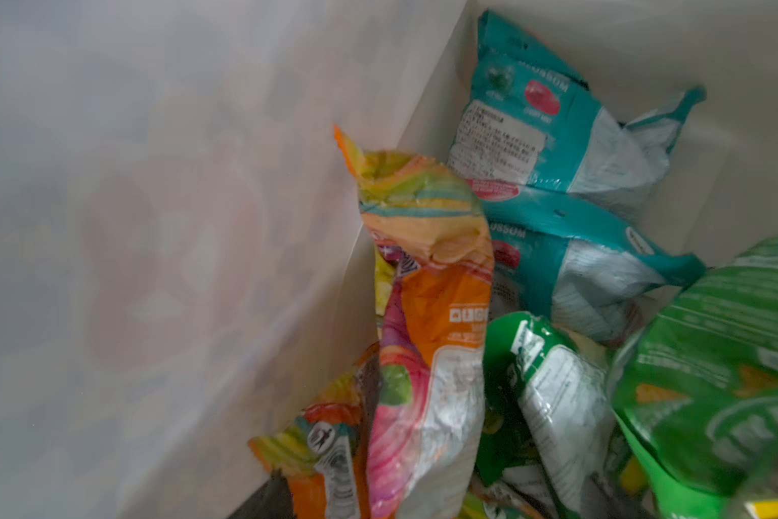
(1) If this photo were flipped left-to-right, would the snacks at column 547, row 399 be to the right or left of the orange packet at column 427, row 367?
Solution: left
(2) Which way should a virtual pan shift the view, right or left, so that the snacks at column 547, row 399 drifts toward the centre?
Solution: right
